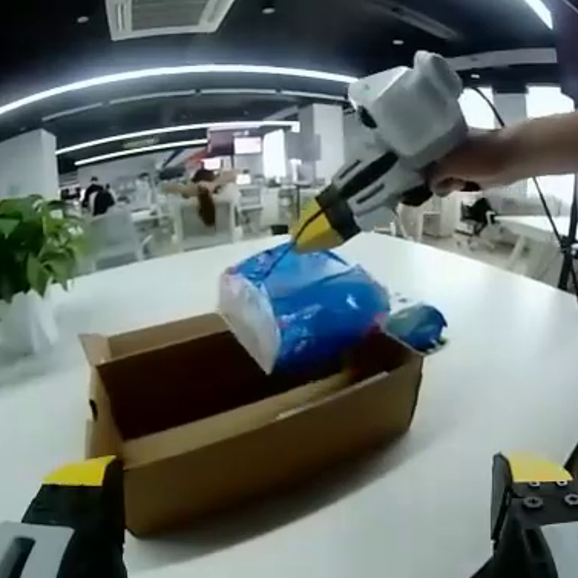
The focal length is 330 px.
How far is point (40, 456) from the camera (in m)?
0.264
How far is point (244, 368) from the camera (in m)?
0.363
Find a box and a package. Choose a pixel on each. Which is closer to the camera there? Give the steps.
Box: at (187, 454), depth ≈ 19.1 cm
Package: at (296, 308), depth ≈ 25.3 cm
Compare the depths: 19.1 < 25.3
Answer: box
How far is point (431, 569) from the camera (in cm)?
17.3
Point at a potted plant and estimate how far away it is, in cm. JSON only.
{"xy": [31, 226], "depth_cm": 42.0}
